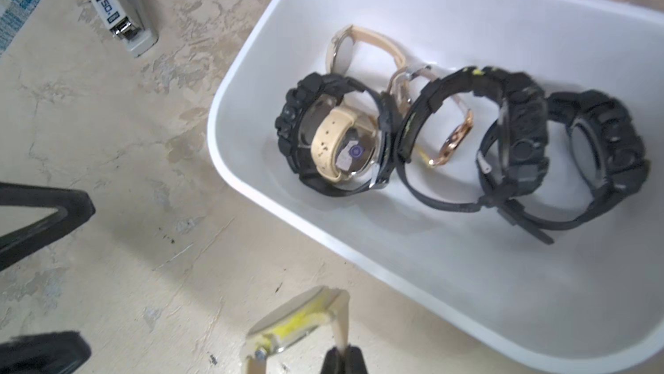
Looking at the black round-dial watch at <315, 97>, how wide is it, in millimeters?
76 millimeters wide.
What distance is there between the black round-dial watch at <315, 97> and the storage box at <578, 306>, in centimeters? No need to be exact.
They're about 19 centimeters apart.
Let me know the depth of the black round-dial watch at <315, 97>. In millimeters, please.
Roughly 194 millimeters from the viewpoint.
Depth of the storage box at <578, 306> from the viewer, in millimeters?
170 millimeters, roughly.
